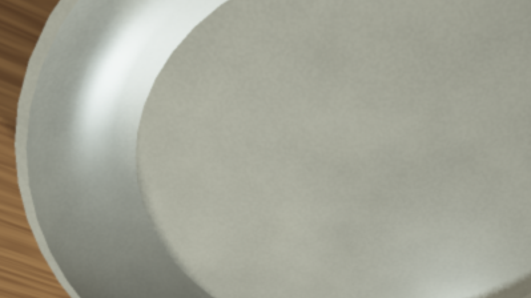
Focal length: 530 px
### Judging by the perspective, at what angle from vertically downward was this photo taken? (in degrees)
34 deg

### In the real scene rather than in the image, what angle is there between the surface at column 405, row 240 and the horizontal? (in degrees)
0 deg

